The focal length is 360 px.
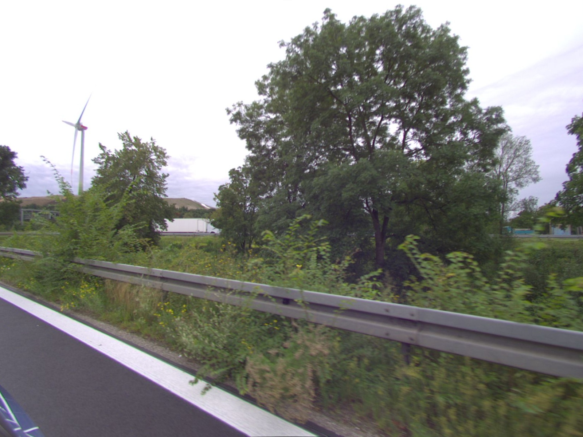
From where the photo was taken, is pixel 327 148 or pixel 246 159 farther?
pixel 246 159

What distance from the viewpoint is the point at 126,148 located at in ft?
102

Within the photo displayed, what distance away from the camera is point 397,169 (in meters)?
12.8

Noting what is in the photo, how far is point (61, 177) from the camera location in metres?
8.00

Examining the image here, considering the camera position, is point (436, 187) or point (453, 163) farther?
point (436, 187)

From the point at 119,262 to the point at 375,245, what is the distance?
12158 millimetres

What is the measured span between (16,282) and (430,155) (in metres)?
14.2

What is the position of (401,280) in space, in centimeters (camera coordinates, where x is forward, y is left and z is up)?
(1610, -488, -265)

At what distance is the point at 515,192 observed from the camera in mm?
13934

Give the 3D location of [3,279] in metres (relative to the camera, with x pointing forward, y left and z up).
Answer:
(9.55, 7.58, -1.57)

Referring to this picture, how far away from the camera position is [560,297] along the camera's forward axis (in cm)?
2418

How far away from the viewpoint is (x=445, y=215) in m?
16.3

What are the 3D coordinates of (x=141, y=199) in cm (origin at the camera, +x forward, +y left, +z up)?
(3193, 1320, 160)

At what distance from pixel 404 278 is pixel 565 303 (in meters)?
12.6

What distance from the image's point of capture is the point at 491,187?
13.4m

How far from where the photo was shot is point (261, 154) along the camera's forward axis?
24.6 meters

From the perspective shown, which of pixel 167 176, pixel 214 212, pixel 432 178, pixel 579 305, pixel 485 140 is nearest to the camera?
pixel 432 178

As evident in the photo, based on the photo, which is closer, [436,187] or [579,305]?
[436,187]

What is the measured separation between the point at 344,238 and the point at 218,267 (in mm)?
41865

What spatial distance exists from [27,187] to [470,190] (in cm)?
4223

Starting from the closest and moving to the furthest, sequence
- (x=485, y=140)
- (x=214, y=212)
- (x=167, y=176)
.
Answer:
(x=485, y=140) → (x=167, y=176) → (x=214, y=212)

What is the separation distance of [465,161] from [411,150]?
215cm

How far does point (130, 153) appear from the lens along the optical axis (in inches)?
1175
